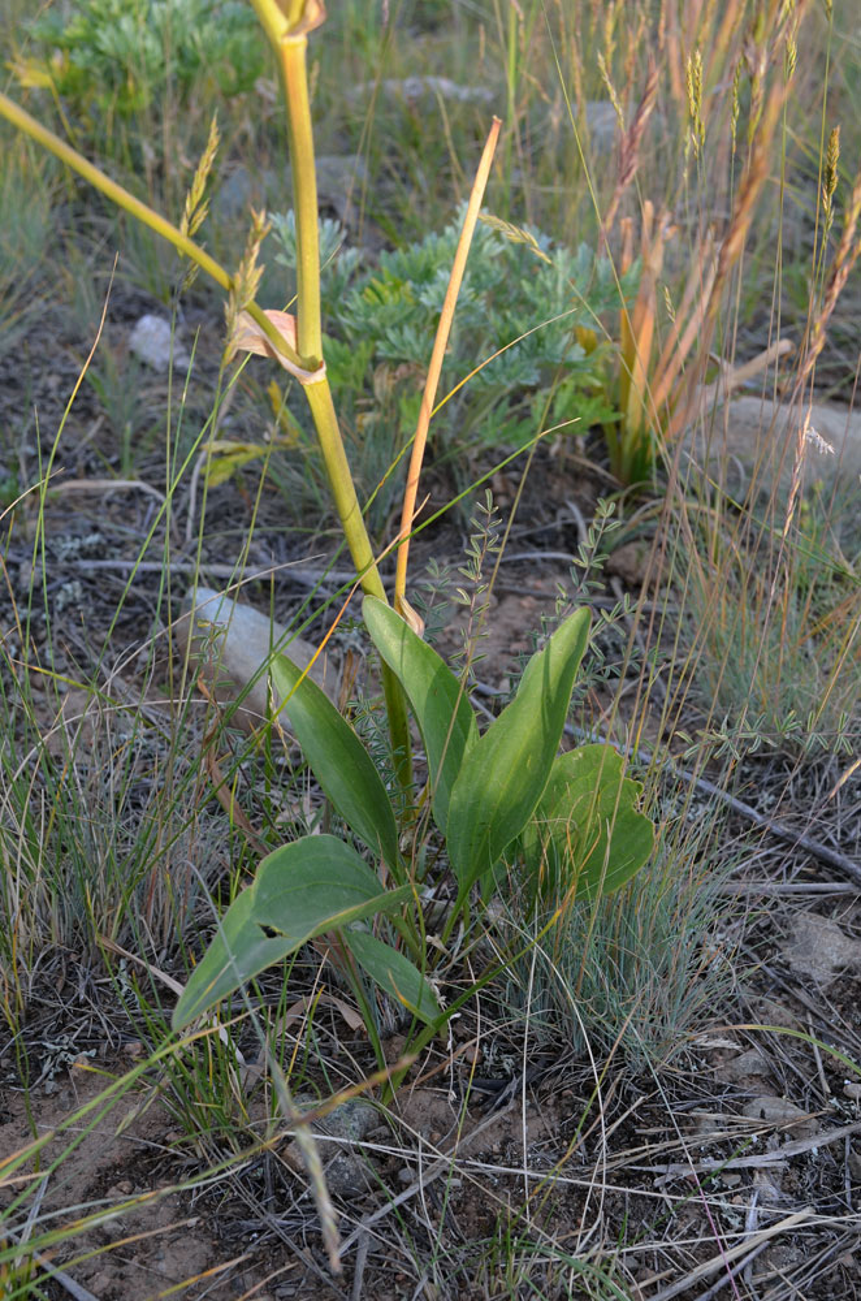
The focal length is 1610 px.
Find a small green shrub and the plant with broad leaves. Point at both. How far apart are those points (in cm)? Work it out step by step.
Small green shrub: pixel (487, 325), depth ~ 93.8 cm
Plant with broad leaves: pixel (466, 811), depth ~ 63.0 cm
Gap across the image ~ 25.3 cm
Depth gap = 93.8 - 63.0 = 30.8 cm
Distance = sqrt(gap across the image**2 + depth gap**2) = sqrt(25.3**2 + 30.8**2) = 39.9 cm
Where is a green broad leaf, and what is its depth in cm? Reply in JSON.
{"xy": [514, 756], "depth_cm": 62.1}
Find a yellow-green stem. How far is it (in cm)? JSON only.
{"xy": [314, 358], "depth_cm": 58.5}
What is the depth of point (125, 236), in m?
1.266
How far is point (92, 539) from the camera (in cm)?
98.7
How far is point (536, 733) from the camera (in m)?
0.616
